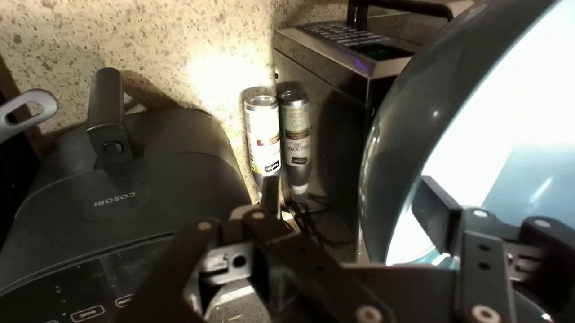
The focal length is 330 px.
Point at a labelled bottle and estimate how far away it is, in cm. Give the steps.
Location: (260, 106)
Endpoints: (248, 145), (280, 142)
Apparent span = sqrt((280 - 248)^2 + (145 - 142)^2) = 32 px
Real span: about 5.1 cm
Distance from the camera = focal length * real span / apparent span = 330 * 5.1 / 32 = 52.6 cm
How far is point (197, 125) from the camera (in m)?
0.449
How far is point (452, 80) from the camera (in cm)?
14.2
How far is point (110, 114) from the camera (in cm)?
34.4
